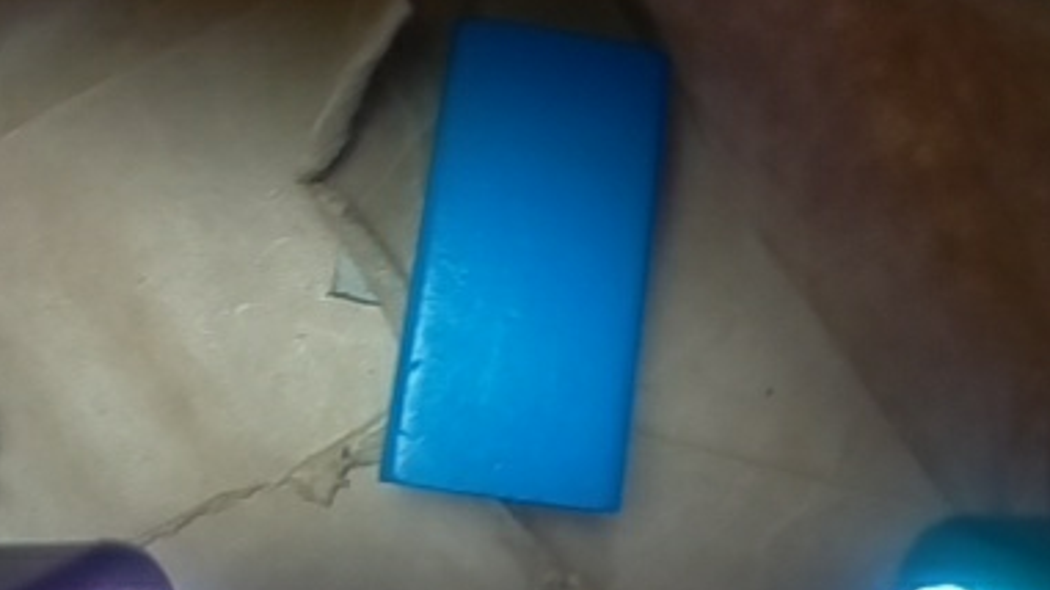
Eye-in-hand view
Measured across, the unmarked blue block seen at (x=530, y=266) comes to 3.0 centimetres.
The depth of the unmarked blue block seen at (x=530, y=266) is 11.6 centimetres.
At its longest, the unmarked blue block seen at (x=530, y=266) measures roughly 6.2 centimetres.
